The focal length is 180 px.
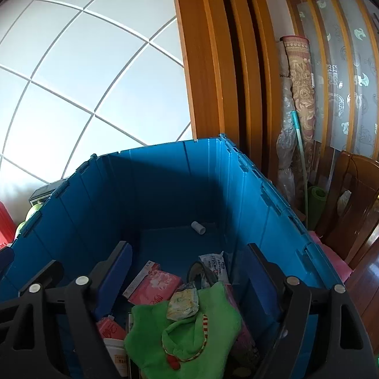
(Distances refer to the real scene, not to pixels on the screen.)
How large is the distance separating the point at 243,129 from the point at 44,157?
0.985 metres

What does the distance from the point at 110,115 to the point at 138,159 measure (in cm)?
37.0

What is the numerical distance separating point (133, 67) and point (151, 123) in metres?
0.292

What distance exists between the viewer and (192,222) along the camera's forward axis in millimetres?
596

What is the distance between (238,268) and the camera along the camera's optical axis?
1.105 feet

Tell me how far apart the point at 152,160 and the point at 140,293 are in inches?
14.14

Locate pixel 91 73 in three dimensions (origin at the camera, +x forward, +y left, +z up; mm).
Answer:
(580, 423, 517)

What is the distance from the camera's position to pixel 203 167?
1.730 ft

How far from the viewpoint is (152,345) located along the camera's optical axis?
0.188 meters

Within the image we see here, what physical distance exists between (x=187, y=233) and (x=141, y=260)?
0.578 feet

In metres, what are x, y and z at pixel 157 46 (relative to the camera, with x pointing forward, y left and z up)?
(0.615, 0.139, 0.657)

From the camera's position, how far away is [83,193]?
1.254 ft

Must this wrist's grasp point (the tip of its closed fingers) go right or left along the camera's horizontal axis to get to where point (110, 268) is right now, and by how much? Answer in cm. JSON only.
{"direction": "left", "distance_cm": 4.1}

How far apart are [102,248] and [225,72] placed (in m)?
0.783

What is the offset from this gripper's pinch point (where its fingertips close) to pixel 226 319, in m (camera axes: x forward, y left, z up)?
(0.057, -0.050, -0.126)

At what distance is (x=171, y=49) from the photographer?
0.642 metres

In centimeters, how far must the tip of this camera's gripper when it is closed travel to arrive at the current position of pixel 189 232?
46.3

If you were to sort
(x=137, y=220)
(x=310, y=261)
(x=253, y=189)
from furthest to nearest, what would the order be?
(x=137, y=220) > (x=253, y=189) > (x=310, y=261)

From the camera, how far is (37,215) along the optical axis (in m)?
0.226

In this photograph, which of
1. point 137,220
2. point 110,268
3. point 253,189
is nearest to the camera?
point 110,268

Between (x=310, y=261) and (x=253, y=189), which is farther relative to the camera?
(x=253, y=189)

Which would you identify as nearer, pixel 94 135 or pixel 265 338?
pixel 265 338

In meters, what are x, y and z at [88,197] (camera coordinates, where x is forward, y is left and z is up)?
(0.398, 0.253, -0.019)

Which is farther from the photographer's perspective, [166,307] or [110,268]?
[166,307]

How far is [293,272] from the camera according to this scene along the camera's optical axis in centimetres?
14.1

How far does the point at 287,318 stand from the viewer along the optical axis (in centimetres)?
4.4

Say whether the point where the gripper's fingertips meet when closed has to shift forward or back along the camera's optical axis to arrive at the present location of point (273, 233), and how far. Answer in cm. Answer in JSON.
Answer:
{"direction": "forward", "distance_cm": 6.6}
